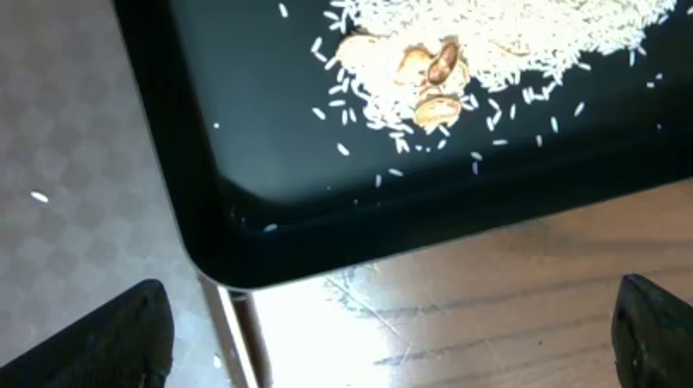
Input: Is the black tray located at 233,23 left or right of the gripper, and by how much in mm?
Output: left by 64 millimetres
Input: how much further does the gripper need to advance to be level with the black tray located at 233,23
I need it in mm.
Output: 162 millimetres
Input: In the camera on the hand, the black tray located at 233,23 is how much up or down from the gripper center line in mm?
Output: up by 12 millimetres
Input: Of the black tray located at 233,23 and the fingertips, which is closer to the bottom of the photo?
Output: the fingertips
